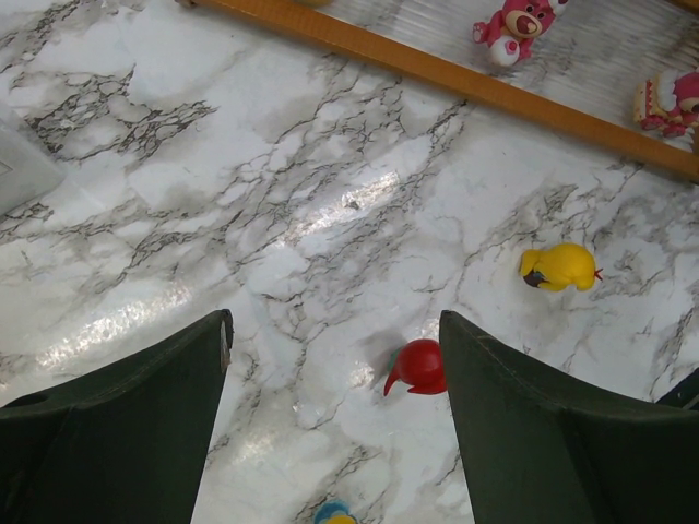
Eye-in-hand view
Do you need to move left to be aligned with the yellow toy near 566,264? No
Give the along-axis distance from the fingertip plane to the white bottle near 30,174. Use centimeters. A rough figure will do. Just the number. 11
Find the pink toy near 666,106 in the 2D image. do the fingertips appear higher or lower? Lower
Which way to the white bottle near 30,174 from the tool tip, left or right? left
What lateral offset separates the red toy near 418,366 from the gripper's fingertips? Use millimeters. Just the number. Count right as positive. +49
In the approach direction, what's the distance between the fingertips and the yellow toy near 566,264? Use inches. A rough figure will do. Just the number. 5
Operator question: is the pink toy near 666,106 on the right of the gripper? Yes
